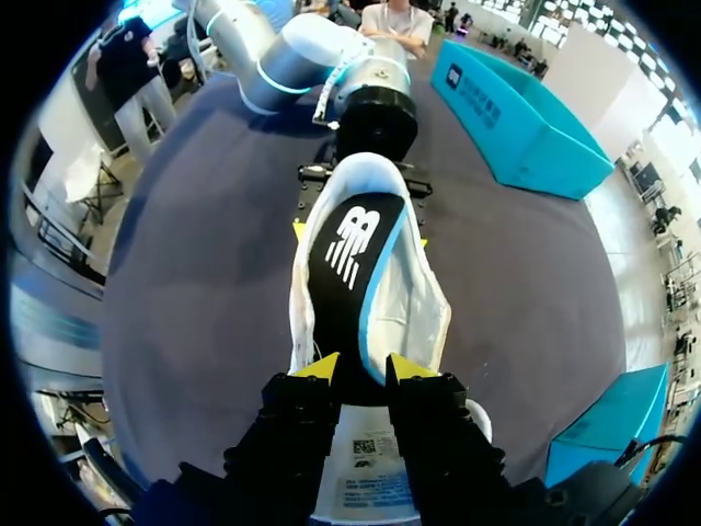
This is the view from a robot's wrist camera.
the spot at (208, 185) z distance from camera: 253 millimeters
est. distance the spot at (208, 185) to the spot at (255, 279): 171 millimeters
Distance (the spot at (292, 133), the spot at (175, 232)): 226 millimeters
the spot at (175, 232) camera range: 225 millimeters
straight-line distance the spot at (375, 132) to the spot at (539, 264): 281 millimeters
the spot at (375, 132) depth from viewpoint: 169 millimeters
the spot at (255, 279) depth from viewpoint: 218 millimeters
